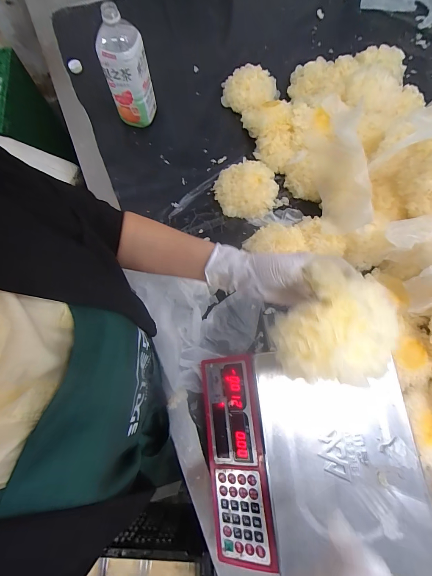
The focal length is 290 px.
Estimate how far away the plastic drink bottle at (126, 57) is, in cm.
61.3
